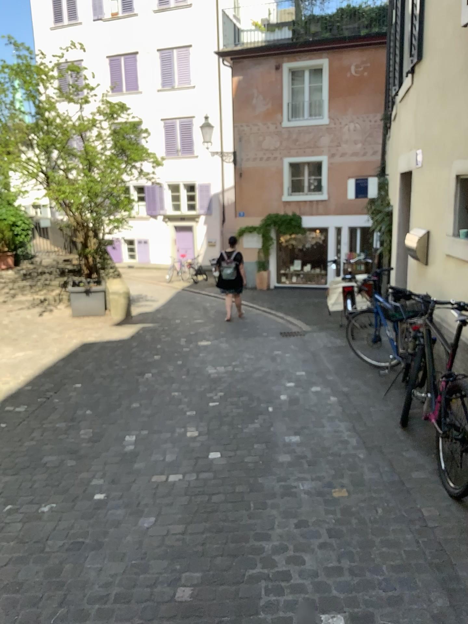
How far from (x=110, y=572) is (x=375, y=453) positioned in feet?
6.33

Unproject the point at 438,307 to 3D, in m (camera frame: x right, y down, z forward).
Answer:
(1.73, -0.03, 4.46)

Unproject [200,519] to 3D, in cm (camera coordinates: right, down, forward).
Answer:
(-19, 114, 287)

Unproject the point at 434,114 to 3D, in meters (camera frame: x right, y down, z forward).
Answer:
(1.74, -1.71, 4.60)

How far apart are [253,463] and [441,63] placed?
3.59 m

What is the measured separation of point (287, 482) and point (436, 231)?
2678 millimetres

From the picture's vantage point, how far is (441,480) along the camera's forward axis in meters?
3.16

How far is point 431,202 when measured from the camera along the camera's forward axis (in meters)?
4.78

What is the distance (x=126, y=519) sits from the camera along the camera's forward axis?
115 inches

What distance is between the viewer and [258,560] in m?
2.47

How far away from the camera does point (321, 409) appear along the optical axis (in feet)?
14.8

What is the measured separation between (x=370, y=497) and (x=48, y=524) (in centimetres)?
181

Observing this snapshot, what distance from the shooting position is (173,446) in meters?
3.88

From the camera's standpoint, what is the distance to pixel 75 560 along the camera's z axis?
2557 millimetres

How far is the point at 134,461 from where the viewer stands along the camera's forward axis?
3.66 meters

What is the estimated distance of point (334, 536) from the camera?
2635 mm

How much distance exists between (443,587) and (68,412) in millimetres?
3476
